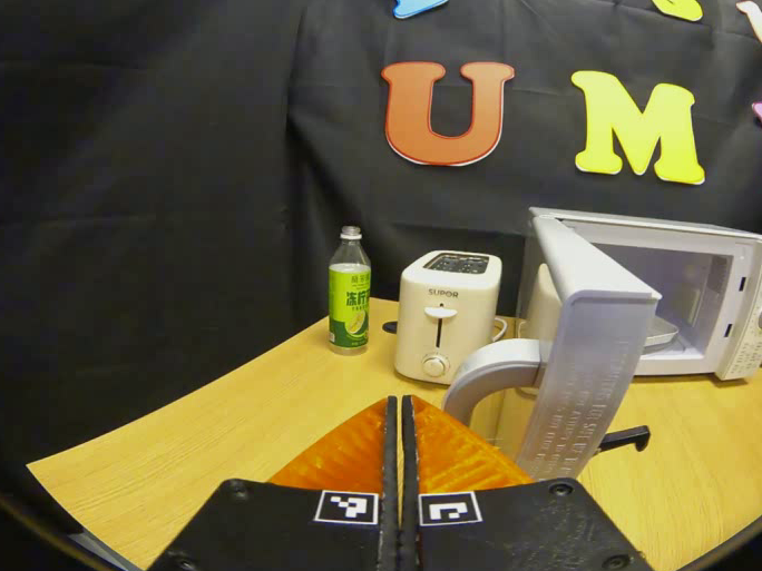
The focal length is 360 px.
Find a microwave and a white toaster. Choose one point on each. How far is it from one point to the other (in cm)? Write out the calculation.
Microwave: pixel (694, 325), depth ≈ 39.8 cm
White toaster: pixel (451, 278), depth ≈ 40.8 cm
Gap across the image ≈ 39.3 cm
Depth gap = 40.8 − 39.8 = 1.0 cm
Straight-line distance = √(gap across the image² + depth gap²) = √(39.3² + 1.0²) = 39.3 cm
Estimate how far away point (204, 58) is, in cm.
56.0
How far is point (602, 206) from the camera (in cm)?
70.3
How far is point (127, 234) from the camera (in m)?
0.51
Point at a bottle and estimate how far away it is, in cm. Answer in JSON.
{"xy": [348, 262], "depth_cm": 48.1}
